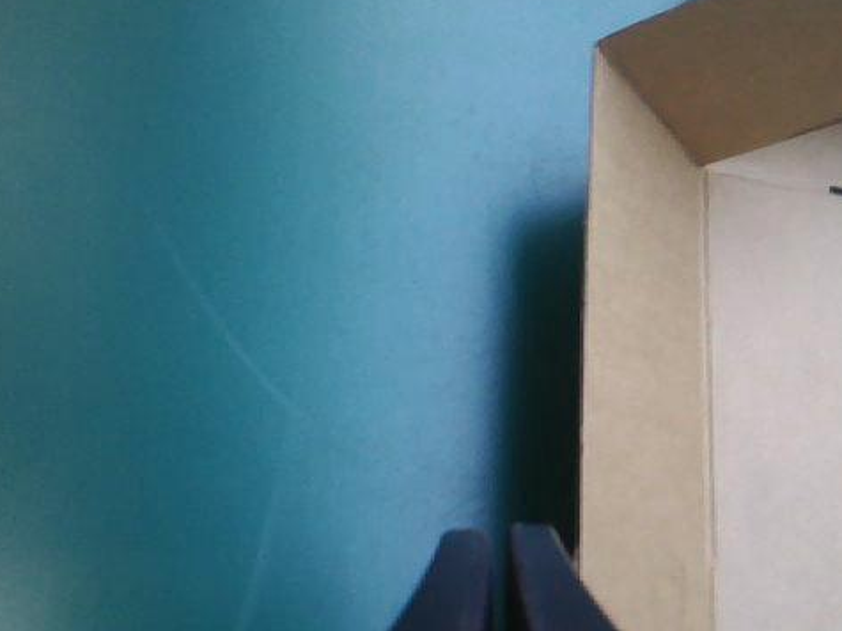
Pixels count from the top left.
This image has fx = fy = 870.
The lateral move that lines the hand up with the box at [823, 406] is 5.3 inches to the right.
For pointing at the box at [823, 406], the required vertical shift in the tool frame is down.
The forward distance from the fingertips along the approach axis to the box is 8.9 inches.
